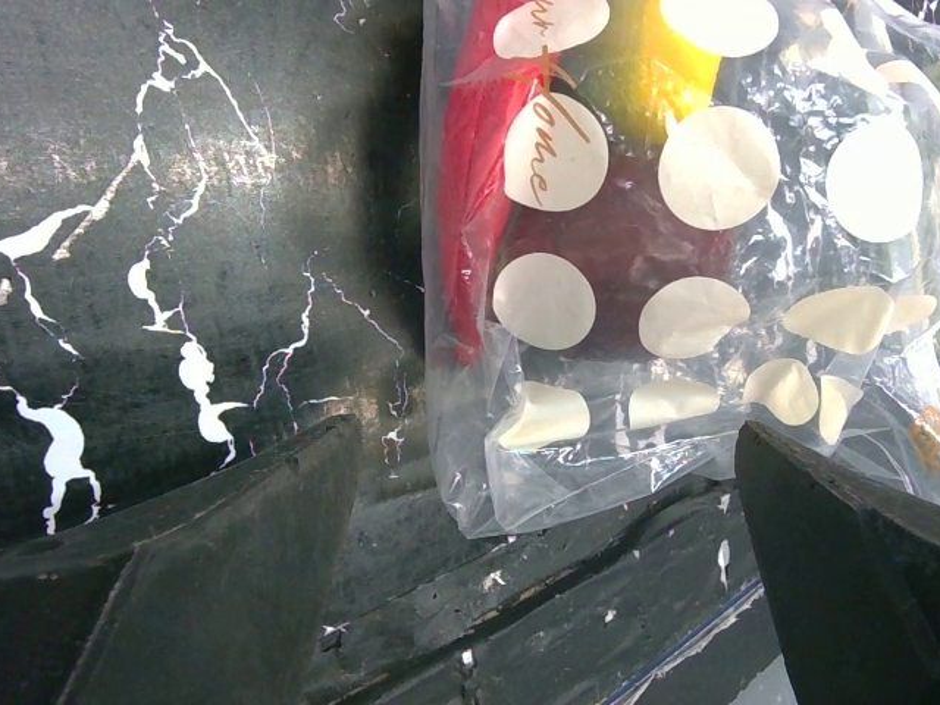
> Please report the left/right offset of the bag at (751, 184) from the gripper. Measure in cm. Roughly is fine. Reply in plain English.
The side offset from the fingertips to the bag works out to 5 centimetres to the right.
> Forward gap along the tool axis between gripper tips and the bag, in cm? Roughly is fine. Reply in plain English.
The fingertips would come level with the bag after a forward move of 5 centimetres.
